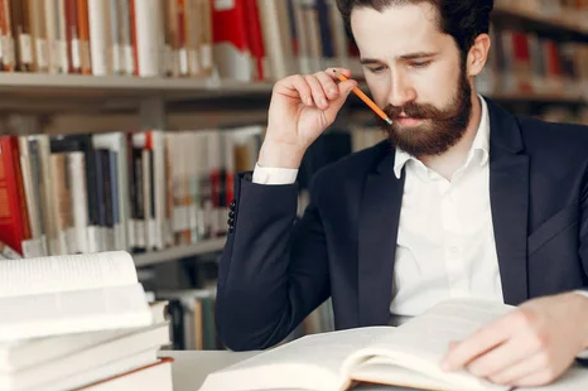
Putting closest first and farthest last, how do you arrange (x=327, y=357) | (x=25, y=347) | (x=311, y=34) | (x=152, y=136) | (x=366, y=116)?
(x=25, y=347)
(x=327, y=357)
(x=152, y=136)
(x=311, y=34)
(x=366, y=116)

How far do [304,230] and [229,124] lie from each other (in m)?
1.24

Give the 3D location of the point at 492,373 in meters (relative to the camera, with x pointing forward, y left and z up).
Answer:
(0.95, -0.21, -0.19)

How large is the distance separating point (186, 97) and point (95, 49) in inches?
24.1

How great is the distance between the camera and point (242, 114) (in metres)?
3.19

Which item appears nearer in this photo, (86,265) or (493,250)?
(86,265)

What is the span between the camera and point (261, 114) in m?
3.20

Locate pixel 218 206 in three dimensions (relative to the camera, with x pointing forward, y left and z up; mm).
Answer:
(2223, 190, -27)

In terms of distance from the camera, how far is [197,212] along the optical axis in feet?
7.01

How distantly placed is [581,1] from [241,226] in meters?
4.07

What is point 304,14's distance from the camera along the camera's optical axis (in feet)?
8.45

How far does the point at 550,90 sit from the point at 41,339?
3910mm

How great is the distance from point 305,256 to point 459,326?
0.63 metres

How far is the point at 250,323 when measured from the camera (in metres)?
1.47

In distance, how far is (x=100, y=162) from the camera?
6.14 feet

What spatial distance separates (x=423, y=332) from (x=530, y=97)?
3260 millimetres

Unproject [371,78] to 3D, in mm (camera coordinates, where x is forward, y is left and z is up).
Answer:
(1599, -141, 212)

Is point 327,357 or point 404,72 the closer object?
point 327,357

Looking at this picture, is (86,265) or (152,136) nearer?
(86,265)

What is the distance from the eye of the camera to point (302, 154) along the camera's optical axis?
1472 mm

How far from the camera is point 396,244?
5.13 feet

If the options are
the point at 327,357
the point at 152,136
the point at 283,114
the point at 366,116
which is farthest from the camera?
the point at 366,116

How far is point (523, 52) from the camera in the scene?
408 cm
